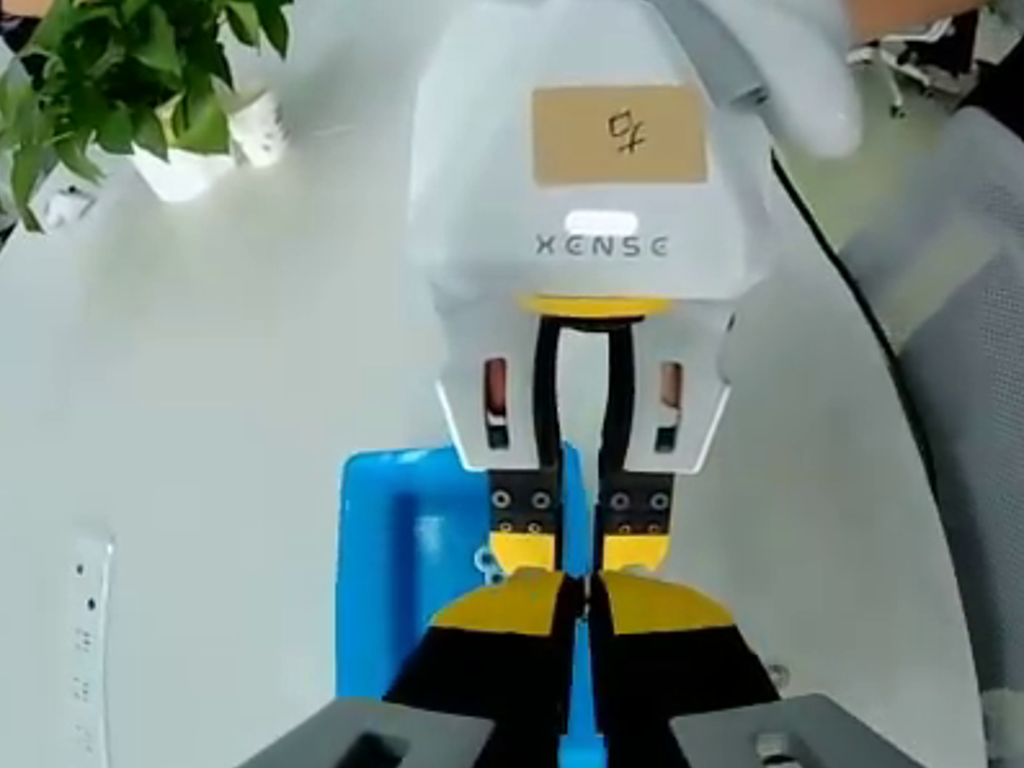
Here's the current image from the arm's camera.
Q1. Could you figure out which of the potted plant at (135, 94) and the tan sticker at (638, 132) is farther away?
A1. The potted plant.

